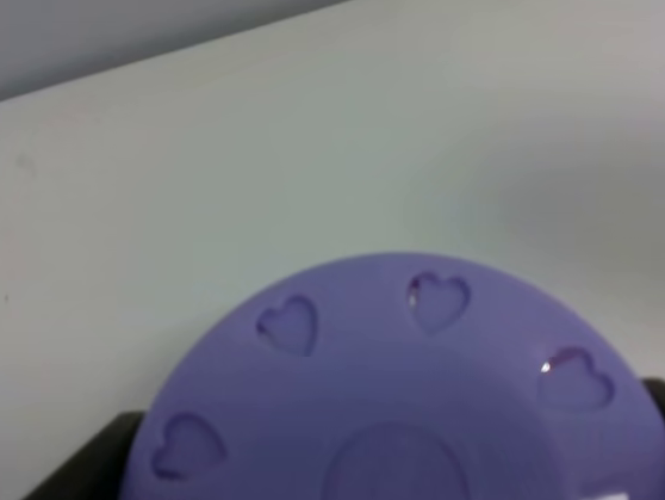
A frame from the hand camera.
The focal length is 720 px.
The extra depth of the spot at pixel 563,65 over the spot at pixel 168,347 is 1.5in.
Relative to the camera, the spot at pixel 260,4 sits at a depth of 10.3in.
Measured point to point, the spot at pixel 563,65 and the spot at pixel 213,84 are 4.1in apart.
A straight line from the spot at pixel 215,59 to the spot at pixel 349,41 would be 1.7in long.
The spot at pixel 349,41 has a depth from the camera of 9.0in.
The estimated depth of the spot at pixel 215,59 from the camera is 9.1in.
